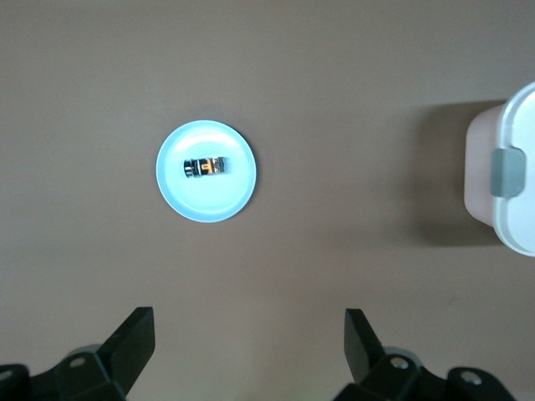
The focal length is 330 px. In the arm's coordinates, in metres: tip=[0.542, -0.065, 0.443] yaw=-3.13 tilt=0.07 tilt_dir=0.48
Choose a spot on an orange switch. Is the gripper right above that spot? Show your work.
Orange switch: at (206, 167)
Spot straight below the gripper: (280, 208)
Error right in the image ≈ -0.126 m
Error up in the image ≈ 0.078 m
Image right, in the arm's axes = (cos(yaw), sin(yaw)) = (cos(-3.13), sin(-3.13)) = (-1.000, -0.012)
Image up, in the arm's axes = (-sin(yaw), cos(yaw)) = (0.012, -1.000)
Move = error right × image right + error up × image up = -0.126 × (-1.000, -0.012) + 0.078 × (0.012, -1.000) = (0.127, -0.076) m
Goal = tip + move = (0.542, -0.065) + (0.127, -0.076) = (0.669, -0.141) m
Distance to move = √(0.127² + (-0.076)²) = 0.148 m
Lined up (within 0.02 m)? 0.148 ≥ 0.02, so no
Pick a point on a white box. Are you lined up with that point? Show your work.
White box: at (512, 180)
Spot straight below the gripper: (280, 208)
Error right in the image ≈ 0.312 m
Error up in the image ≈ 0.056 m
Image right, in the arm's axes = (cos(yaw), sin(yaw)) = (cos(-3.13), sin(-3.13)) = (-1.000, -0.012)
Image up, in the arm's axes = (-sin(yaw), cos(yaw)) = (0.012, -1.000)
Move = error right × image right + error up × image up = 0.312 × (-1.000, -0.012) + 0.056 × (0.012, -1.000) = (-0.311, -0.060) m
Goal = tip + move = (0.542, -0.065) + (-0.311, -0.060) = (0.231, -0.125) m
Distance to move = √((-0.311)² + (-0.060)²) = 0.317 m
Lined up (within 0.02 m)? 0.317 ≥ 0.02, so no
